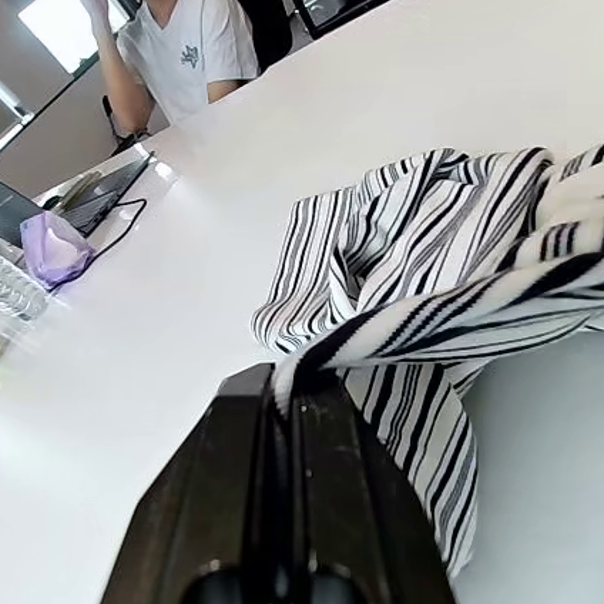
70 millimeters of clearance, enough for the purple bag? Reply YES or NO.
NO.
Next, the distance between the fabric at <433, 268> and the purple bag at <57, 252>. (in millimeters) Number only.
623
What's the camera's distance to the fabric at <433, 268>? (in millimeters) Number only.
211
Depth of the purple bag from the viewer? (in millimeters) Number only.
651
